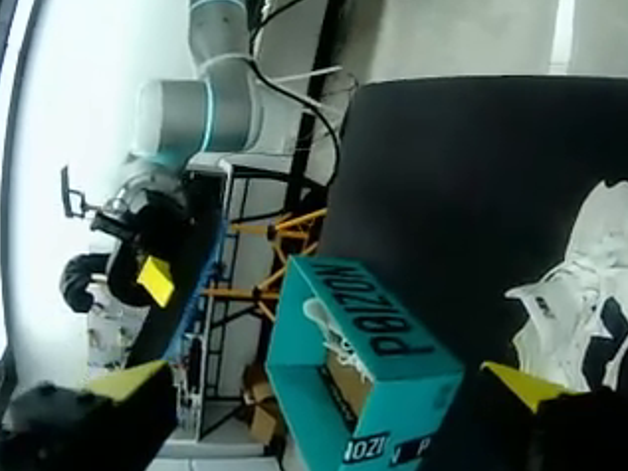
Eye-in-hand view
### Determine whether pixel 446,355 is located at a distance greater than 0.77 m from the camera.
No

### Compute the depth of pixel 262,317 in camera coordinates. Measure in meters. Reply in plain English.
About 3.60 m from the camera.

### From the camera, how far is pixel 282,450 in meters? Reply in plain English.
Maybe 3.26 m.

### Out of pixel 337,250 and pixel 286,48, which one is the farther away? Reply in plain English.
That's pixel 286,48.

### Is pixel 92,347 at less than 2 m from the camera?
No

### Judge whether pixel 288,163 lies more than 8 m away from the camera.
No

